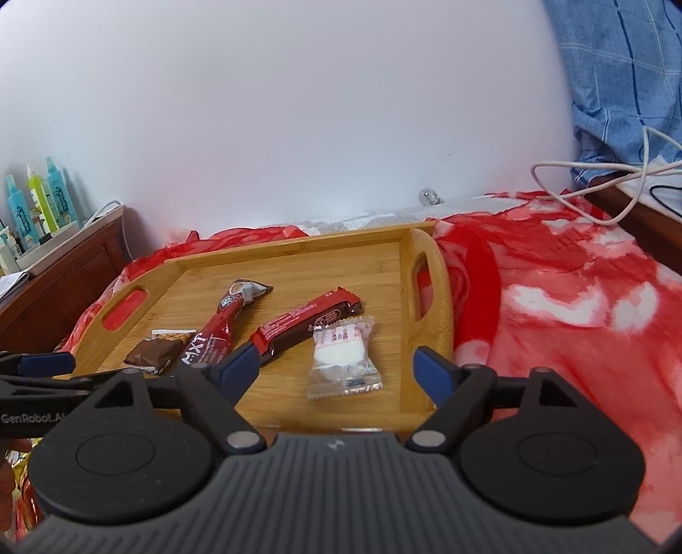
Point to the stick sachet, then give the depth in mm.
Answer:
[222,328], 241 mm

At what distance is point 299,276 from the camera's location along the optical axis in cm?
32.3

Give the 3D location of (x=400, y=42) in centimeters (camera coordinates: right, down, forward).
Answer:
(10.1, -37.2, 41.1)

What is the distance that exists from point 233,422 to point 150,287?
14.35 inches

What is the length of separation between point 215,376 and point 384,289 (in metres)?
0.198

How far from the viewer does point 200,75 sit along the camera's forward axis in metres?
0.460

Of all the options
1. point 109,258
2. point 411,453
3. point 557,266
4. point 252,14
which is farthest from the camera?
point 109,258

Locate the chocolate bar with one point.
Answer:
(307, 326)

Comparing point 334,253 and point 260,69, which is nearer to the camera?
point 334,253

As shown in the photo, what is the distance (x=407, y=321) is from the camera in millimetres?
220

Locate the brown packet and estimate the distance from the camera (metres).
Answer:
(156, 352), 0.230 metres

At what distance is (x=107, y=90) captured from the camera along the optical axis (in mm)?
467

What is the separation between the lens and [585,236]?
30.1 cm

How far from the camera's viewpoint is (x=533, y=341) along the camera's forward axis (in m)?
0.184

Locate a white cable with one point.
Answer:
(597, 171)

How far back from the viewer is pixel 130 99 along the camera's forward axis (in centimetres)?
48.3

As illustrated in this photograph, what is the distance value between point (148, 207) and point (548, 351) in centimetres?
73.8

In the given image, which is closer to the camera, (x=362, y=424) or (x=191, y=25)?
(x=362, y=424)

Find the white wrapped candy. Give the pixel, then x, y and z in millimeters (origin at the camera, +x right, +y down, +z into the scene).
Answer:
[343, 356], at (3, 50, 185)

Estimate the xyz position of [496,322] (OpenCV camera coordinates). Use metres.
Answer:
(0.112, 0.035, 0.203)

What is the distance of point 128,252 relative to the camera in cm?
65.3

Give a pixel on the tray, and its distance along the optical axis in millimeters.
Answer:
[299, 256], 364 millimeters

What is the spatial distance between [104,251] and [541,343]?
700 millimetres
